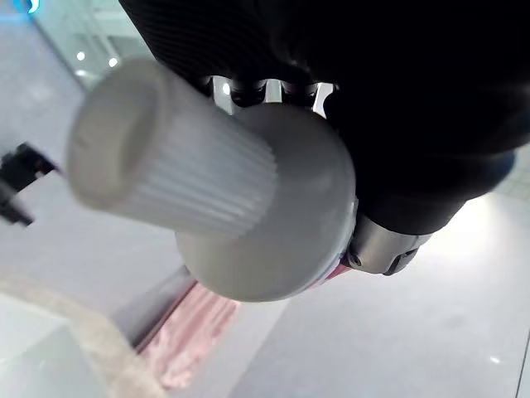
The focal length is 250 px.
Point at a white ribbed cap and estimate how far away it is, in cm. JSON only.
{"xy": [157, 157], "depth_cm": 4.8}
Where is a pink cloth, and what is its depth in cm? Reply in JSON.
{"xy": [175, 348], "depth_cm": 72.2}
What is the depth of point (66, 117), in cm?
39.5
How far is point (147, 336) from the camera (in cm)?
68.5
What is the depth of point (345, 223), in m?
0.07
